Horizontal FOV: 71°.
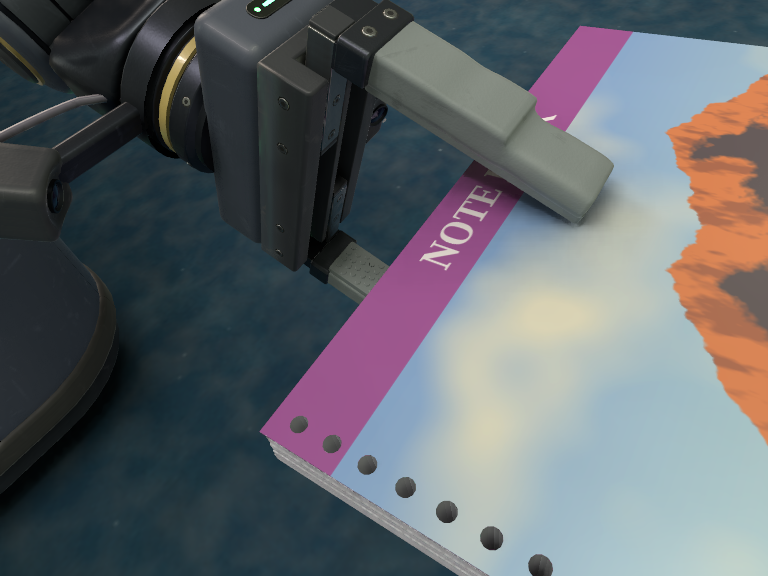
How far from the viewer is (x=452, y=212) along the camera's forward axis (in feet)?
0.55

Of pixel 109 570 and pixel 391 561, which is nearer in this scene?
pixel 391 561

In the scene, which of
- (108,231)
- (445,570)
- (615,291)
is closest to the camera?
(615,291)

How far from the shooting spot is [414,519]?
11.1 centimetres

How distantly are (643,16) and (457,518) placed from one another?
3.480 feet

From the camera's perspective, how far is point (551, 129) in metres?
0.16

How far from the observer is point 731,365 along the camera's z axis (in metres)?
0.12

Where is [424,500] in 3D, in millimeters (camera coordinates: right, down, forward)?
(8, 44, 113)

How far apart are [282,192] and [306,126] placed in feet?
0.14

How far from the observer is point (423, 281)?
0.15 meters

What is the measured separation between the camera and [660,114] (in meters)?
0.18

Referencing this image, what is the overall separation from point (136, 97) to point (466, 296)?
0.477 ft

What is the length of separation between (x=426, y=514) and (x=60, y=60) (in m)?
0.21

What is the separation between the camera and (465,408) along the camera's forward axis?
0.409 feet

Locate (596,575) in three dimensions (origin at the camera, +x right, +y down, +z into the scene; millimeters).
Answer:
(39, 53, 99)

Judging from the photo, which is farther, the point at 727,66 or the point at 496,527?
the point at 727,66

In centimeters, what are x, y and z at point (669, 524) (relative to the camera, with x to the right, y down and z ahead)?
(5.4, 4.5, 10.3)

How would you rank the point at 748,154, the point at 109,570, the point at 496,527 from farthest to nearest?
1. the point at 109,570
2. the point at 748,154
3. the point at 496,527

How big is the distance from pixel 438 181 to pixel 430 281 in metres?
0.60

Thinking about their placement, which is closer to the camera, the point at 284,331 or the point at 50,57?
the point at 50,57

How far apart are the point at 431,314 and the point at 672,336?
0.06 m

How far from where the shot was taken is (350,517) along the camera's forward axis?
467 millimetres

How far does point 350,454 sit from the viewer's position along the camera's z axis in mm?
122
